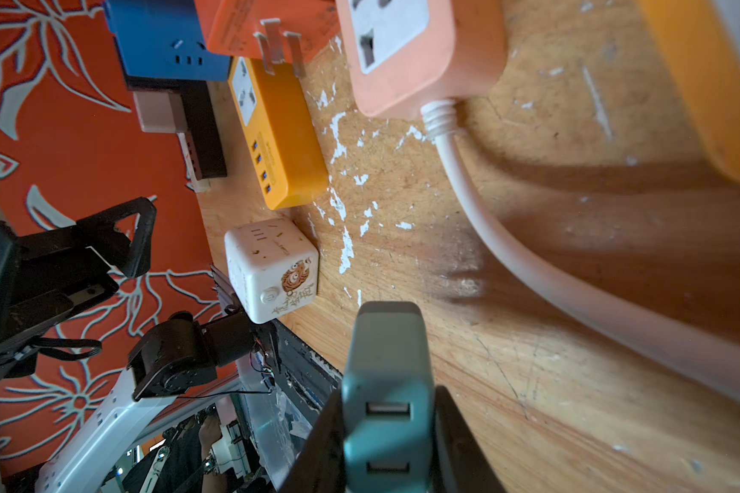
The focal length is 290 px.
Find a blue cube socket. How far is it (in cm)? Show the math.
Pixel: (387, 387)
Edge pixels: (342, 400), (433, 400)
Size in pixels = 433 - 342 = 91 px
Actual size ≈ 2.4 cm
Depth = focal length × actual size / size in pixels = 290 × 2.4 / 91 = 7.6 cm
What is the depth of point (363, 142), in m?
0.167
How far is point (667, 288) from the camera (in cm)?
8.2
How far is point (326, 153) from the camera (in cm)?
19.9
